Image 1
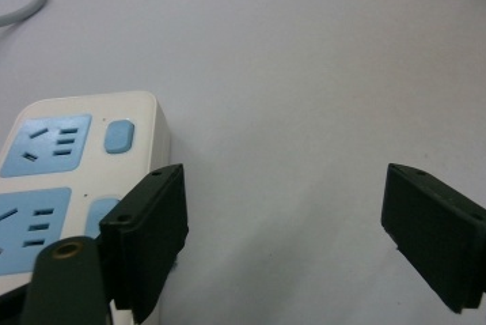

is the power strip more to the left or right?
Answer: left
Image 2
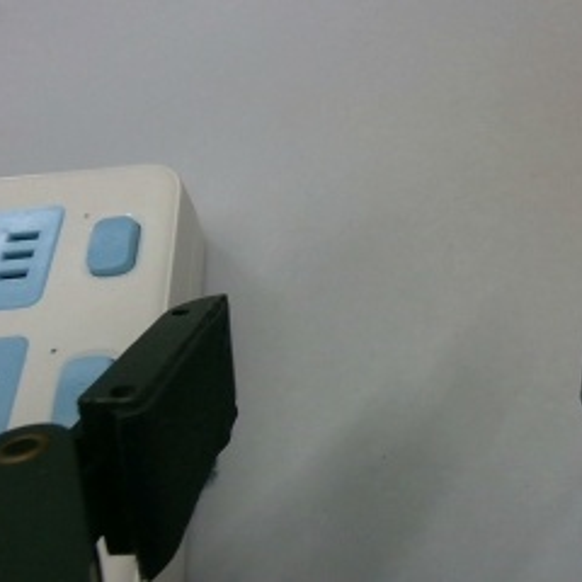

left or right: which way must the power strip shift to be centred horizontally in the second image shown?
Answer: right
